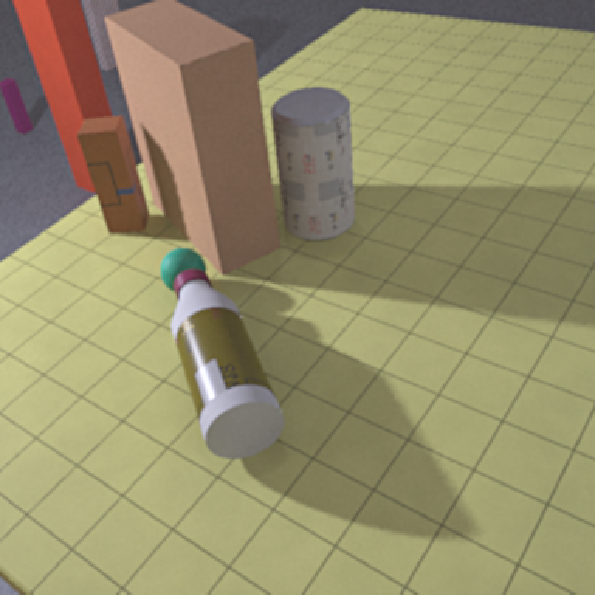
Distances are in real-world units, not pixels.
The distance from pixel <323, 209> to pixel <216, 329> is 0.180 metres.
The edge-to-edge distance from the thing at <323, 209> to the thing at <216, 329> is 0.106 metres.
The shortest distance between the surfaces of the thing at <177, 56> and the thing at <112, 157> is 0.011 metres.
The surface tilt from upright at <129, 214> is 0 degrees.
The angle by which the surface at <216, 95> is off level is 90 degrees.
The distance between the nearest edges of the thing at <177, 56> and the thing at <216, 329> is 0.035 metres.
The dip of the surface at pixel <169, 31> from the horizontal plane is 0 degrees.
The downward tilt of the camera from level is 41 degrees.
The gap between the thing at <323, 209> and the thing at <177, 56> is 0.017 metres.
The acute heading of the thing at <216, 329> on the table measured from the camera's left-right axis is 71 degrees.
